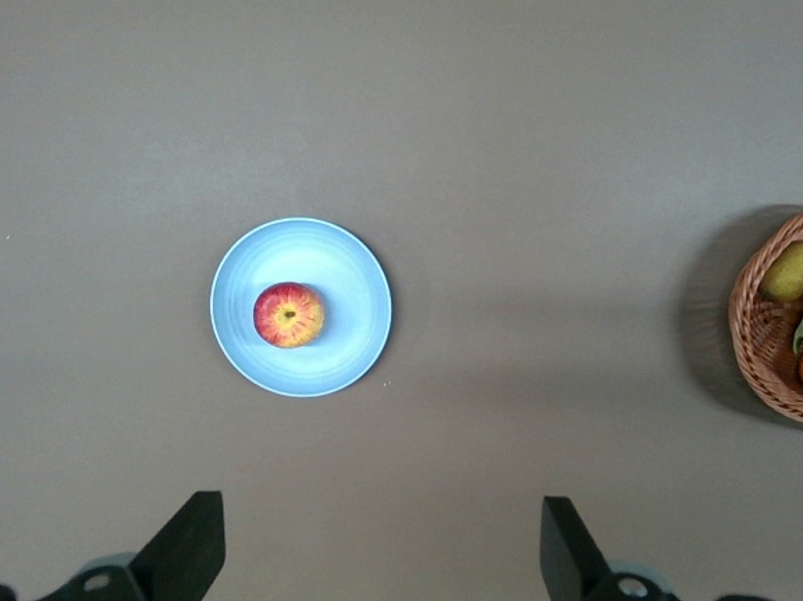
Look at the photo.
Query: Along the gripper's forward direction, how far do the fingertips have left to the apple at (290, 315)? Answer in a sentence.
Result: The apple at (290, 315) is 39.5 cm ahead.
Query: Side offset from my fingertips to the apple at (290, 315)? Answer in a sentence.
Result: That's 12.2 cm to the left.
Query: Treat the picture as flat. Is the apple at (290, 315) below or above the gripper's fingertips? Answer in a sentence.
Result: The apple at (290, 315) appears above the gripper's fingertips in the picture.
